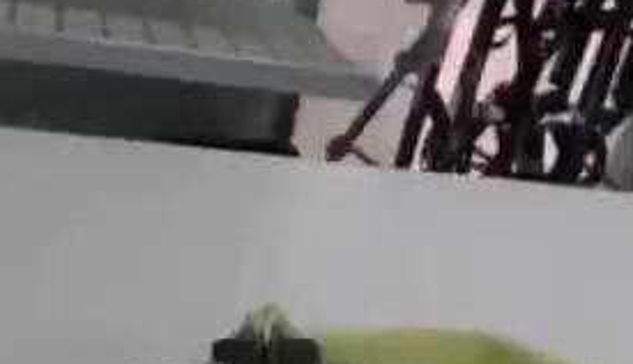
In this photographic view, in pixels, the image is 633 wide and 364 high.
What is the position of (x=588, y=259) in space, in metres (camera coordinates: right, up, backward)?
(0.172, -0.049, -0.516)

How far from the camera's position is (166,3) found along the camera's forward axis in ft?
3.703

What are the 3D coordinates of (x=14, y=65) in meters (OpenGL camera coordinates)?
(-0.489, 0.188, -1.177)

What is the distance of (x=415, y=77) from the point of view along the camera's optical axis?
1.018 meters

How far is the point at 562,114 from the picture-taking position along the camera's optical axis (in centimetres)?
134.7

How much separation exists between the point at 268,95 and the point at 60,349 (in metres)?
1.074

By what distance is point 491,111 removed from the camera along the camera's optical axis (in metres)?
1.217

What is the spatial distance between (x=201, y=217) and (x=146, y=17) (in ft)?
2.243

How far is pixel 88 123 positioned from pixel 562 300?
982mm

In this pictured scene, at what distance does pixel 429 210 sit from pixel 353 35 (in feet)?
3.051

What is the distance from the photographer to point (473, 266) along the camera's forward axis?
0.465 m

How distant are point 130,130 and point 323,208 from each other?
2.888 feet

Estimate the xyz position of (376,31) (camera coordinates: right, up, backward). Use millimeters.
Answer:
(104, 275, -1403)

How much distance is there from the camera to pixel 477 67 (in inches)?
47.71

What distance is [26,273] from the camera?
1.107ft

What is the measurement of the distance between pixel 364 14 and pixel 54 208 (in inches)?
42.25

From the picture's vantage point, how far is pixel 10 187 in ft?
1.329

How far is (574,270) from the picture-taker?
49.5 centimetres
